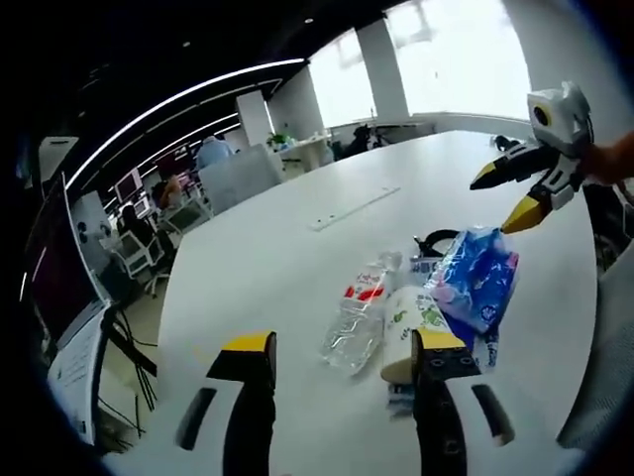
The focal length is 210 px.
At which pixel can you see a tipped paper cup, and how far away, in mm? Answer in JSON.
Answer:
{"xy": [410, 324], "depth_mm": 158}

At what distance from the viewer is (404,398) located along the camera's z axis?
140 mm

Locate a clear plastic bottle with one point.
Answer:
(360, 315)

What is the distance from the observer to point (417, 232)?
387mm

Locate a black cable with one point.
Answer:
[432,241]

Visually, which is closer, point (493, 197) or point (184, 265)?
point (493, 197)

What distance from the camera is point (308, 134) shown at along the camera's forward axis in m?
4.58

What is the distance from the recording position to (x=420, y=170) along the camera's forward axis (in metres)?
0.69

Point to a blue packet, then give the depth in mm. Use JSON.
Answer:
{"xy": [477, 279], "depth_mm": 213}

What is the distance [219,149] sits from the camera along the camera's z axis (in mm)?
1947

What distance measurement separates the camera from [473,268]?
0.21m

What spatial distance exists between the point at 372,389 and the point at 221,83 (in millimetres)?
5237

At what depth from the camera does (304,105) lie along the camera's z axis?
13.481 feet

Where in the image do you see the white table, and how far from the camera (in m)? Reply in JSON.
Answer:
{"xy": [287, 258], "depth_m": 0.422}

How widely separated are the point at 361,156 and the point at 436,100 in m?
1.89

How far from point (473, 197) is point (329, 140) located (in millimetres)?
2790

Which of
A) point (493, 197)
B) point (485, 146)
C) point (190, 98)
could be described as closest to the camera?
point (493, 197)

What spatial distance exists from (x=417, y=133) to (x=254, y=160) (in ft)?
6.19

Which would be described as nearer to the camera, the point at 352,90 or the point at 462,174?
the point at 462,174

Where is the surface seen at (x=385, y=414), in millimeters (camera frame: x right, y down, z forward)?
(47, 165, 151)

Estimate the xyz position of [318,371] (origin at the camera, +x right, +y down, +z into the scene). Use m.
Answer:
(-0.022, 0.147, 0.210)

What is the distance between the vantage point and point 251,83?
367.6 centimetres
